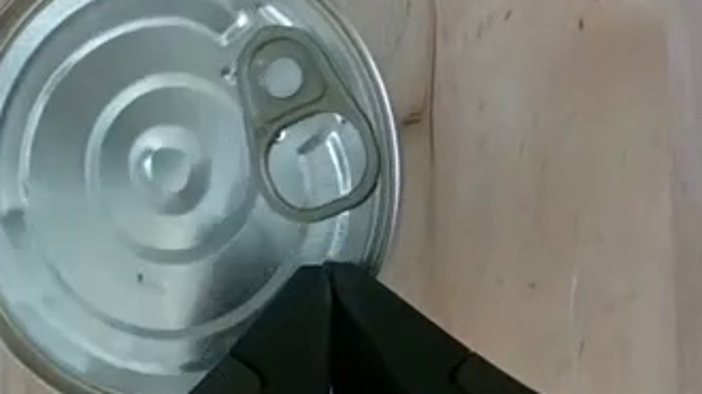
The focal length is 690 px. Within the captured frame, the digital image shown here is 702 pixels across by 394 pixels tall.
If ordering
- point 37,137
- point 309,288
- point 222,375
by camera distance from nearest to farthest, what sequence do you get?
point 222,375 < point 309,288 < point 37,137

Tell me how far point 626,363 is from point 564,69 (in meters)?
0.058

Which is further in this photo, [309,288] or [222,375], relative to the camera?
[309,288]

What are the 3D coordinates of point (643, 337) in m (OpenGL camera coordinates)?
(0.055, -0.027, -0.138)

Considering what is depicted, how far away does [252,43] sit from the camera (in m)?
0.128

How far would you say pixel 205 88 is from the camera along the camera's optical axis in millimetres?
130

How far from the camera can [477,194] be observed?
14.4 centimetres

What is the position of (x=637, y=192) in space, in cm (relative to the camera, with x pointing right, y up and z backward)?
(5.4, 0.1, -13.8)

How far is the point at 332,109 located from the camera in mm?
130

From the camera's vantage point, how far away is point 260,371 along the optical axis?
0.231 ft

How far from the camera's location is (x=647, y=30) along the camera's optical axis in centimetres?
13.7

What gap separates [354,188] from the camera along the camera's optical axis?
0.132m

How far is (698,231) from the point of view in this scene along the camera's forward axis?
0.444ft

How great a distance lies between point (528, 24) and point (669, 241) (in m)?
0.049

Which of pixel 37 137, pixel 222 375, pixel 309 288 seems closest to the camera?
pixel 222 375

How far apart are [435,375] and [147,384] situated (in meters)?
0.076

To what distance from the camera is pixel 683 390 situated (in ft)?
0.446

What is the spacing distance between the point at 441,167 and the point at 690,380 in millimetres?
61

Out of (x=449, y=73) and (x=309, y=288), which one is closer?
(x=309, y=288)

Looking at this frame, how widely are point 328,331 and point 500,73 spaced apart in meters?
0.081

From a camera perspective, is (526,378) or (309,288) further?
(526,378)

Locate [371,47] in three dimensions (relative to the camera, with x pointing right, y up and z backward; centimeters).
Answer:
(0.4, 3.2, -14.9)
